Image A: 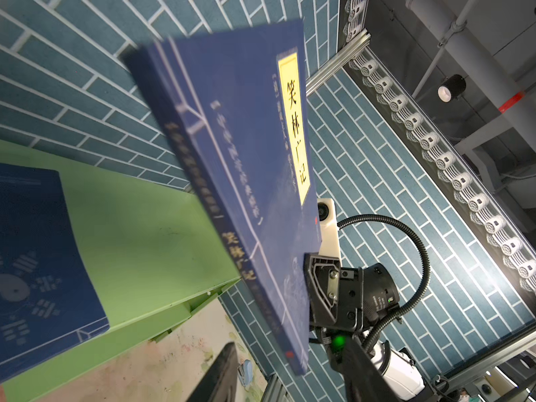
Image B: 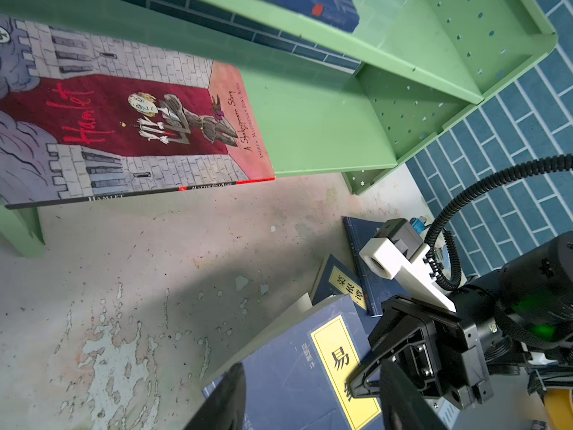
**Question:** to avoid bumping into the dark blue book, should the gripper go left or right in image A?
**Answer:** Right

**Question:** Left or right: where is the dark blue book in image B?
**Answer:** Right

